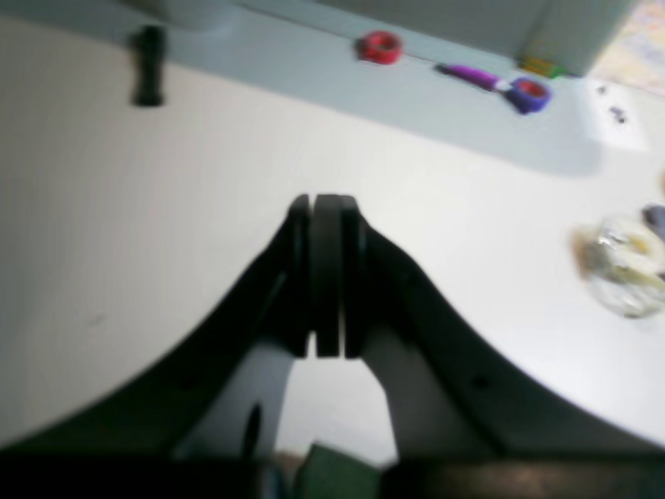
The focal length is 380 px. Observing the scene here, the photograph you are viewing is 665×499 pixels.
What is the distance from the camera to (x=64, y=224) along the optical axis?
0.298 m

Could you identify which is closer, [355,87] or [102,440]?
[102,440]

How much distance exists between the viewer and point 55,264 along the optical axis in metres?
0.282

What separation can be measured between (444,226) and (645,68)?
51.4cm

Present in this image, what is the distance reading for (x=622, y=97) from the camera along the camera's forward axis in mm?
529

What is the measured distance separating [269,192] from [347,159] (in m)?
0.090

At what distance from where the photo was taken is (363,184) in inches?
14.69

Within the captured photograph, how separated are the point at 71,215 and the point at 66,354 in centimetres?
11.3

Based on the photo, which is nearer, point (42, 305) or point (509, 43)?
point (42, 305)

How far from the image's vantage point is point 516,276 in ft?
1.142

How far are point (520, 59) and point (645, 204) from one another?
0.822ft

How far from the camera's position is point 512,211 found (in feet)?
1.268

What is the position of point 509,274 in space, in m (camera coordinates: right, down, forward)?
(0.163, 0.023, 0.348)

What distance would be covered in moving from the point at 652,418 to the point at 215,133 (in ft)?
1.481

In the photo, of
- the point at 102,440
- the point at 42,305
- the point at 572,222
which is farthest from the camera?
the point at 572,222

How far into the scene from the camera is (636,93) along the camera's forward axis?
1.770ft

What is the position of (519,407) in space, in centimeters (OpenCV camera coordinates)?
(2.6, 2.2, 5.1)

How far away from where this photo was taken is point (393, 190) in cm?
37.7

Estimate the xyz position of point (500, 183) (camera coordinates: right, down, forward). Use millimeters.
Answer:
(180, -71, 405)

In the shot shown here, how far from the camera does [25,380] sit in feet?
0.789

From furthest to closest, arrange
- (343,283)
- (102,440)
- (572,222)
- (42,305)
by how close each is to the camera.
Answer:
1. (572,222)
2. (42,305)
3. (343,283)
4. (102,440)

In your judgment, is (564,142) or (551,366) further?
(564,142)

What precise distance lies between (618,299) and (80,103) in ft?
1.744
